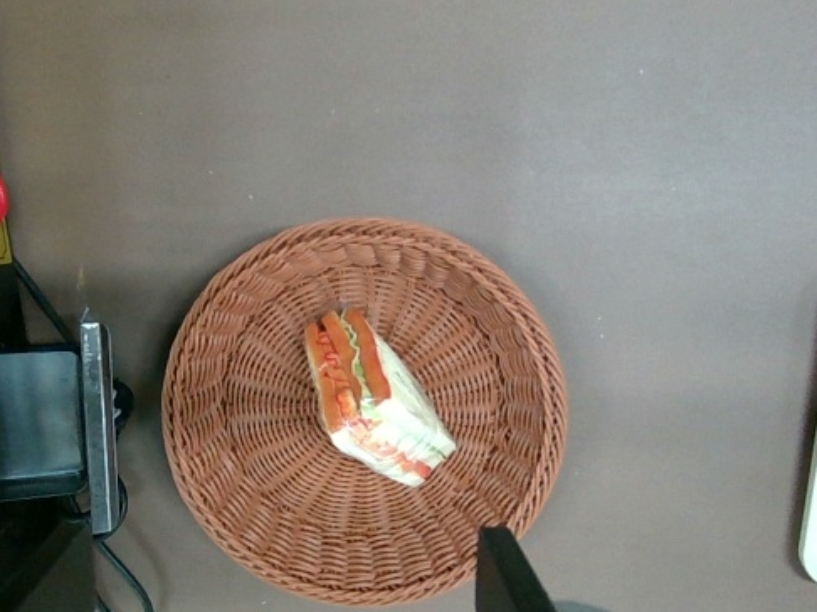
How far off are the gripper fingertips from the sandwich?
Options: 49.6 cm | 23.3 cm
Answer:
23.3 cm
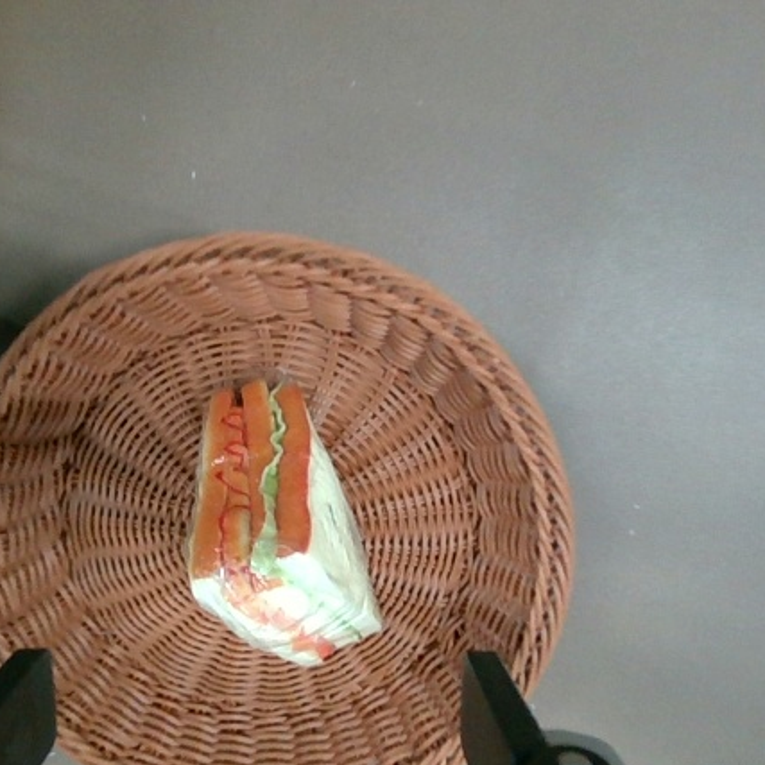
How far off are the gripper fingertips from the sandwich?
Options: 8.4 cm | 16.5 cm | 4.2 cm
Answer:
8.4 cm
